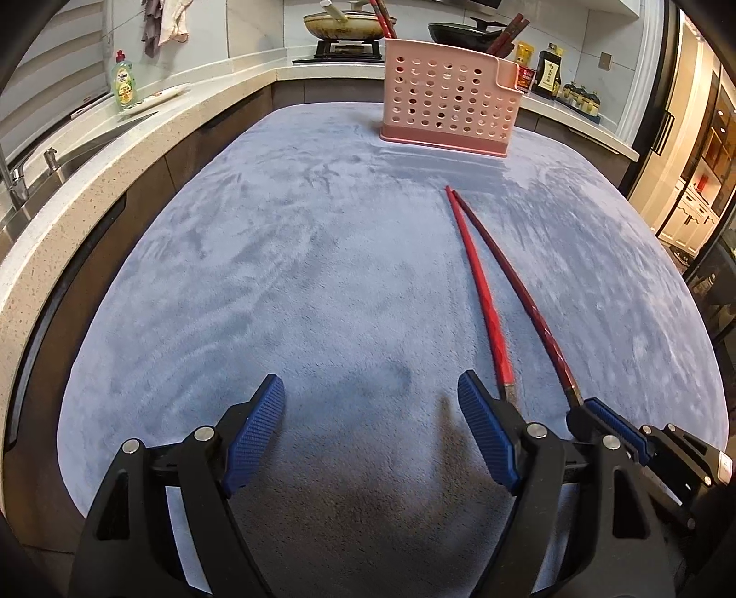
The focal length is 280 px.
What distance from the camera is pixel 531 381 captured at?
13.9 centimetres

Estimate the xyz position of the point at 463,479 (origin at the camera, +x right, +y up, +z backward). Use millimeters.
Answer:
(45, -85, -108)

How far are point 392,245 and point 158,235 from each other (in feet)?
0.705

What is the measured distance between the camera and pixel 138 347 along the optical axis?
139 millimetres

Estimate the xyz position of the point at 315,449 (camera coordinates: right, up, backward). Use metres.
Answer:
(-0.025, -0.070, -0.117)

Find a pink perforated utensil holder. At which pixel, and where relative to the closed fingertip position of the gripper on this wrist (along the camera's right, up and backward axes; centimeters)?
[448,107], offset (10.0, 27.3, -15.5)

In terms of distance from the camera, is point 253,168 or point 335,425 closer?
point 335,425

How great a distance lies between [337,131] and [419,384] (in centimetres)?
35.9

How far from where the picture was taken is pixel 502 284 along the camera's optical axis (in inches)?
7.20

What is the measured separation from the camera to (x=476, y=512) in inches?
3.84

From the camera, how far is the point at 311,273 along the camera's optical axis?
0.598ft

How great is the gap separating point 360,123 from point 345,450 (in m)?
0.429

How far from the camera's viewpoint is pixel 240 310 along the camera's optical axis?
16.1 centimetres

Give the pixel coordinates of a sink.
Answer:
(69, 156)

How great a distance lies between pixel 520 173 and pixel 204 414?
15.82 inches

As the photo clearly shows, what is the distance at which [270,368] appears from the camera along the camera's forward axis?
14.1 cm

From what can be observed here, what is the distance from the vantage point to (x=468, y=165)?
0.297m

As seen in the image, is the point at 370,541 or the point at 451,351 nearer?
the point at 370,541
